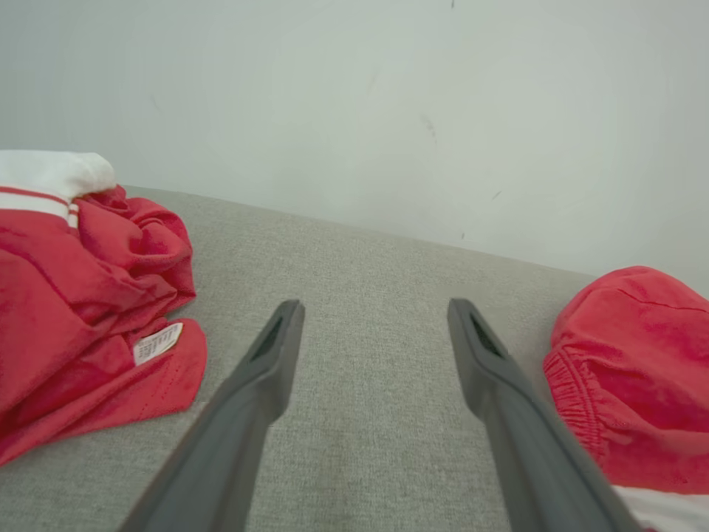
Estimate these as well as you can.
3D dist the spot at (565, 94) to the spot at (239, 428) (m) ... 0.65
the spot at (614, 140) depth (m) ... 0.57
camera range to the spot at (335, 136) (m) ... 0.56
farther from camera (the spot at (643, 403) vs the spot at (147, 30)) ... spot at (147, 30)
